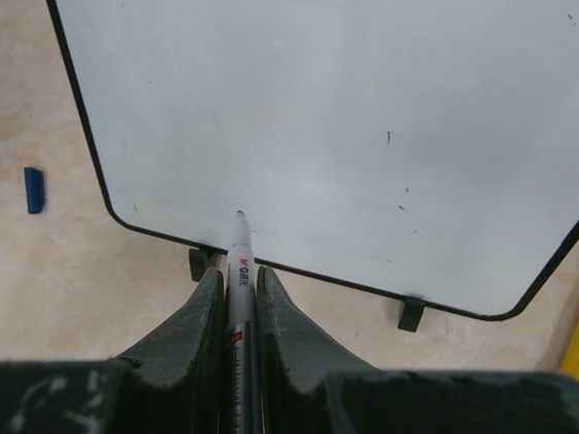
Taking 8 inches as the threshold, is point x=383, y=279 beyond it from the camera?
yep
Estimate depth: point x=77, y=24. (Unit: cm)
23.1 centimeters
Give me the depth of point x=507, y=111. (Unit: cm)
20.8 centimeters
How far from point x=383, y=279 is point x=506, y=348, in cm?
10.9 centimeters
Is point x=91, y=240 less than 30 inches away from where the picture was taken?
yep
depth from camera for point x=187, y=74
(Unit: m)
0.236 meters
